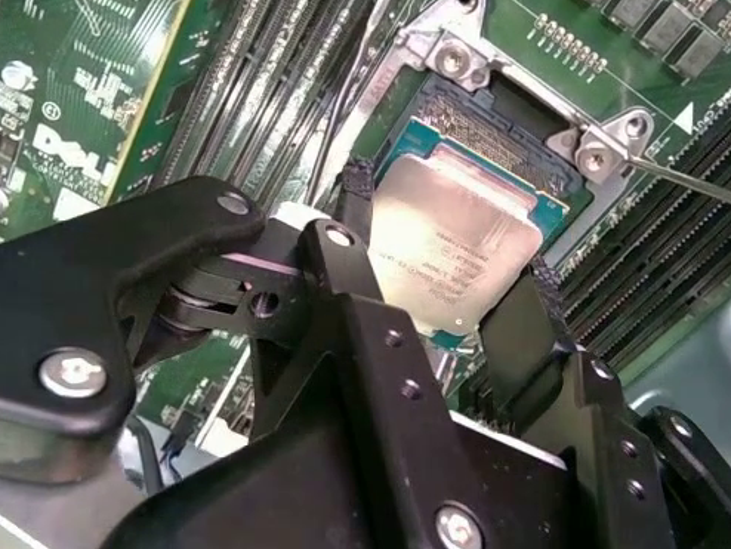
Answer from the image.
Q: Work out which of the point at column 705, row 280 and the point at column 447, row 209 is closer to the camera.
A: The point at column 447, row 209
Q: The point at column 588, row 249 is it farther from camera than the point at column 438, row 401?
A: Yes
Q: What's the distance between the cpu at column 456, row 240 and the point at column 705, row 280? Roughly is fine.
A: 3 inches
Q: is the point at column 679, row 150 more distant from the lens than the point at column 74, row 363
A: Yes
Q: how far away is the cpu at column 456, row 240 from the camera in this shot
Roughly is fine.
A: 6 inches
Q: Give the depth of the point at column 370, row 120 relative to the camera. Roughly is fine.
A: 6 inches
Q: In three-dimensional space, how far apart are the point at column 438, row 401 and the point at column 447, row 209? Roughly is fine.
A: 3 inches
